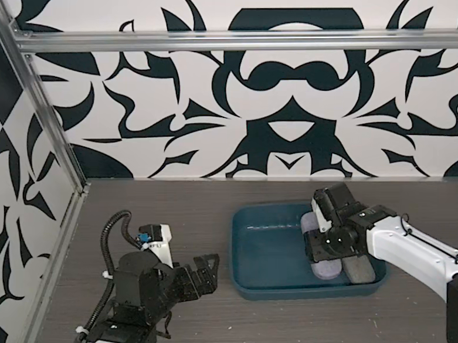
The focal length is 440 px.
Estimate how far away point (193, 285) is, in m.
0.750
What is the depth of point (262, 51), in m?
0.988
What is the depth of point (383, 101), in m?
1.099
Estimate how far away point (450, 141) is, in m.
1.181
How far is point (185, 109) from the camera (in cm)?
110.1
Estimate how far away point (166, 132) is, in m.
1.149
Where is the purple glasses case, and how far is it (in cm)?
(324, 270), 95.0 cm
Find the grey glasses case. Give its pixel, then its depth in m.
(359, 269), 1.014 m
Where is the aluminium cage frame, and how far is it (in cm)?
(375, 35), 97.3 cm
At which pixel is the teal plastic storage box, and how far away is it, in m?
(270, 260), 1.042 m
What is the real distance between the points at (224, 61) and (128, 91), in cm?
24.3
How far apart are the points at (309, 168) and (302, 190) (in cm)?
6.5
